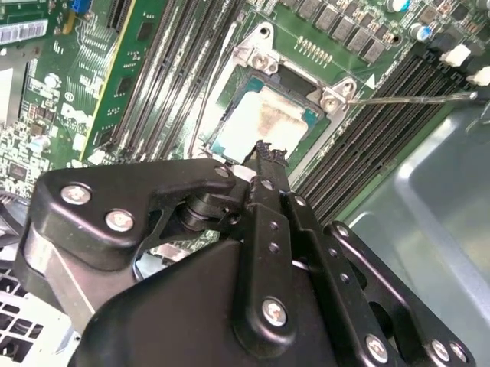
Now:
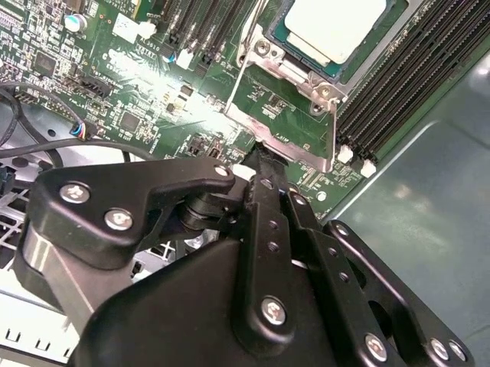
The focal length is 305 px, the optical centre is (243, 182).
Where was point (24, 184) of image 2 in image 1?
[8, 263]
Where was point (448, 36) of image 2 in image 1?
[368, 147]
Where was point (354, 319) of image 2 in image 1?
on the gripper
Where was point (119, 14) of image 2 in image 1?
[77, 134]
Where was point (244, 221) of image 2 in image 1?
on the gripper
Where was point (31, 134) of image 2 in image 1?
[11, 226]
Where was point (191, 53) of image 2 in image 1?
hidden
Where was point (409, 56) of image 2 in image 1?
[337, 161]
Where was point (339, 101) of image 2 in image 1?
hidden
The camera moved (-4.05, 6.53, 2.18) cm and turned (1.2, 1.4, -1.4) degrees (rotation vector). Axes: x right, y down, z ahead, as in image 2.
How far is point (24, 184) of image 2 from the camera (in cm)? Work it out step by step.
Match in image 1: (8, 263)
Lens distortion: small
Without the rotation = (8, 263) rotated by (-1.2, -1.4, 1.4) degrees = (-8, 266)
Disparity in y = 266 - 184 = 82 px
Pixels from centre = 266 - 182 = 84 px
Depth = (focal length · move down - pixels from centre · move ahead) / disparity = (305 · 6.53 - 84 · 2.18) / 82 = (1991.65 - 183.12) / 82 = 1808.53 / 82 = 22.1 cm
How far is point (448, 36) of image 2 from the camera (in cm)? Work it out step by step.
Match in image 1: (368, 147)
Lens distortion: small
Without the rotation = (368, 147) rotated by (-1.2, -1.4, 1.4) degrees = (360, 157)
Disparity in y = 157 - 36 = 121 px
Pixels from centre = 157 - 182 = -25 px
Depth = (focal length · move down - pixels from centre · move ahead) / disparity = (305 · 6.53 - (-25) · 2.18) / 121 = (1991.65 - (-54.5)) / 121 = 2046.15 / 121 = 16.9 cm
